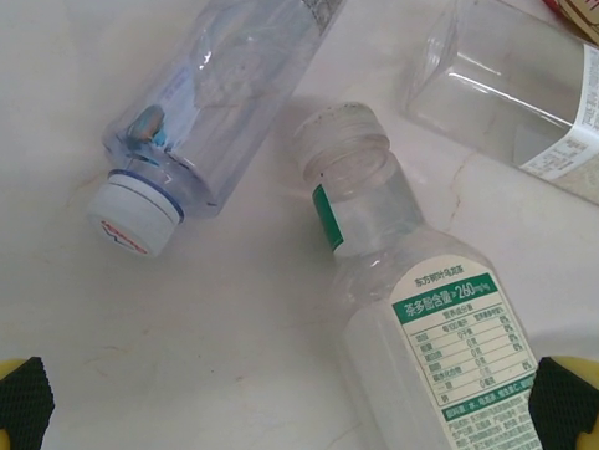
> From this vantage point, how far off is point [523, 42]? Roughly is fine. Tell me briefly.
Seen from the camera, point [523, 42] lies at a depth of 10in.
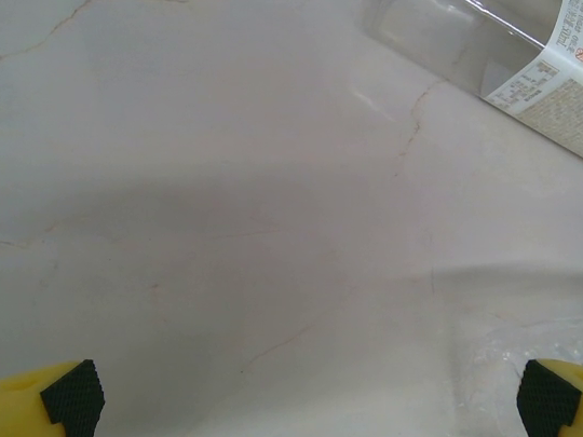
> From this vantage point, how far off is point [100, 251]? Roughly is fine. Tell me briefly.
Seen from the camera, point [100, 251] lies at a depth of 6in.
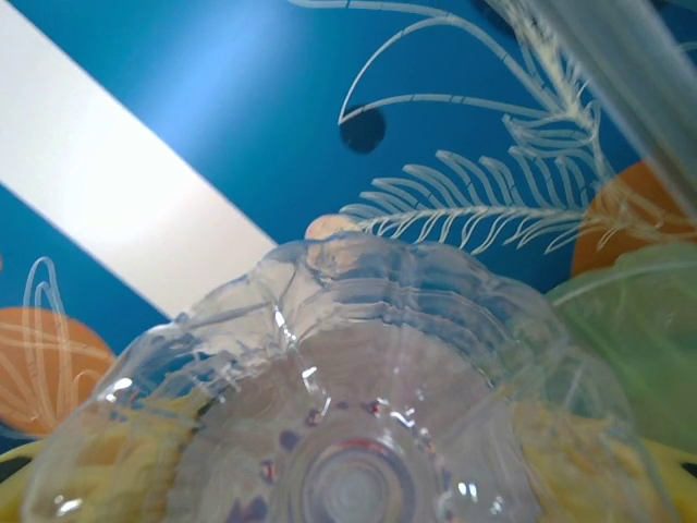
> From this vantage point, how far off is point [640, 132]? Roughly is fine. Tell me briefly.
Seen from the camera, point [640, 132] lies at a depth of 12in.
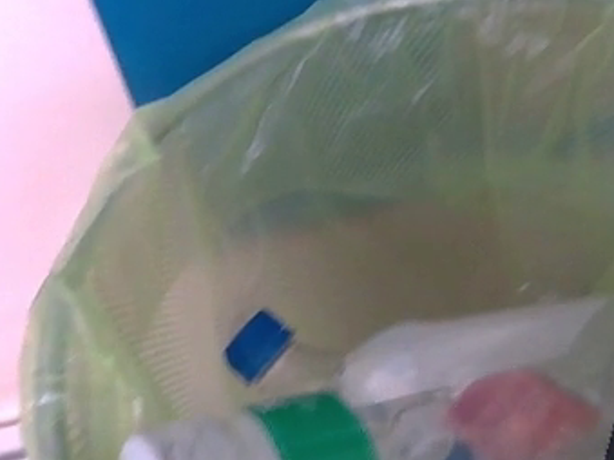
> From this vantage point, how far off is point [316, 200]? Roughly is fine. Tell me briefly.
Seen from the camera, point [316, 200] lies at a depth of 13in.
